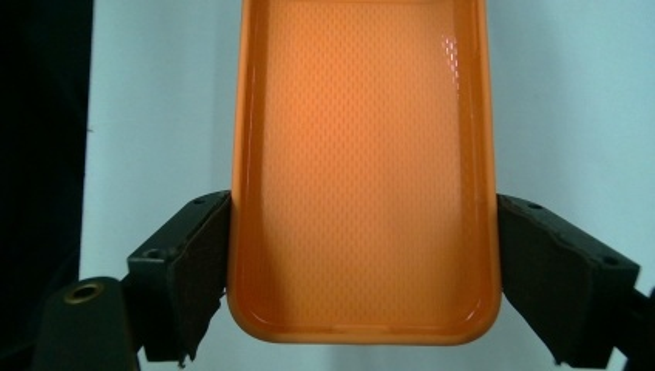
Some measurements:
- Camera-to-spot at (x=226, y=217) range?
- about 0.083 m
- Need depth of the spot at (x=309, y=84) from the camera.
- about 0.096 m
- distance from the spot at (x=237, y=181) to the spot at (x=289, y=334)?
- about 0.040 m
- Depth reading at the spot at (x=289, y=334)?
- about 0.081 m
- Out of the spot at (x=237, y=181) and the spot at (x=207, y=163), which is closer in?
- the spot at (x=237, y=181)
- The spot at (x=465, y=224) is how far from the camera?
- about 0.088 m
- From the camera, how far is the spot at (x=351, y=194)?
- about 0.090 m
